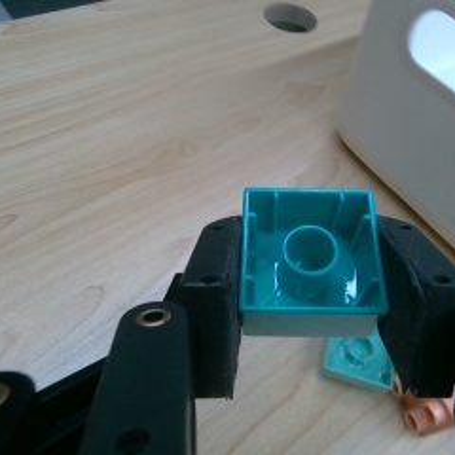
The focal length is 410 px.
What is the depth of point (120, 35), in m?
0.319
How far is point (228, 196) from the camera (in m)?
0.247
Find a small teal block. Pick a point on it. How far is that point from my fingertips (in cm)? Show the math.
Where the fingertips would meet: pixel (300, 255), depth ≈ 11.4 cm
Small teal block: pixel (311, 287), depth ≈ 9.2 cm
Ahead = object depth − fingertip depth = 9.2 − 11.4 = -2.2 cm
Right of the fingertips ≈ 0.1 cm
Down from the fingertips ≈ 0.6 cm
Distance = √(ahead² + right² + down²) = √((-2.2)² + 0.1² + 0.6²) = 2.3 cm
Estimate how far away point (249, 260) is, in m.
0.094
